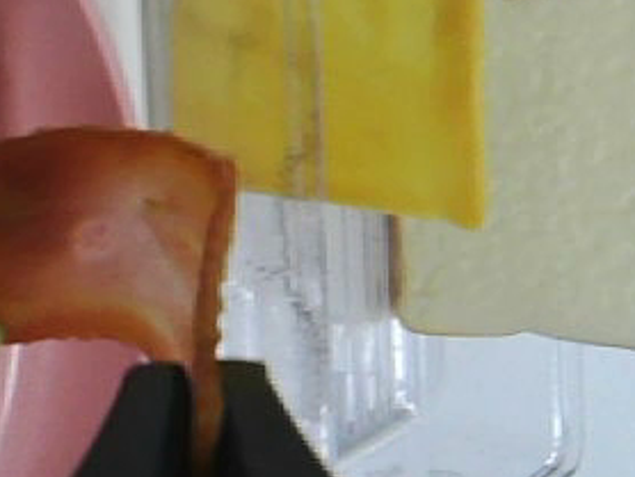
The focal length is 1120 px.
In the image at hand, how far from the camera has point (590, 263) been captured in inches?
12.65

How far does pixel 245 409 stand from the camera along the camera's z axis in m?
0.105

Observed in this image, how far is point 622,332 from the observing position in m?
0.322

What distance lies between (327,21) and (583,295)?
136 millimetres

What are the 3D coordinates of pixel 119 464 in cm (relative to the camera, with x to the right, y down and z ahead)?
(-1.6, 1.9, 9.4)

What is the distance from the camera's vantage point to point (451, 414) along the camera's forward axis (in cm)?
39.3

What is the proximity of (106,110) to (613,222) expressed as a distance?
16.1 centimetres

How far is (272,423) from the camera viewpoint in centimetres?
10.3

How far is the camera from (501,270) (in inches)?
13.15

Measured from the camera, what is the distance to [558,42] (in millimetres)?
311

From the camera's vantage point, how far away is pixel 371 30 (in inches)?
8.54

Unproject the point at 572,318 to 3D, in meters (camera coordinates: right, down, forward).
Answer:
(0.070, 0.022, 0.328)

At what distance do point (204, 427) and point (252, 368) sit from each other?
0.015 m

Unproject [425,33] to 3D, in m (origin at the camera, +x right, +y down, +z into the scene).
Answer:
(0.020, -0.038, 0.210)

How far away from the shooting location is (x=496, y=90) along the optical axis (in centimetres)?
32.1

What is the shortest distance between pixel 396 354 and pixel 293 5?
0.165 meters
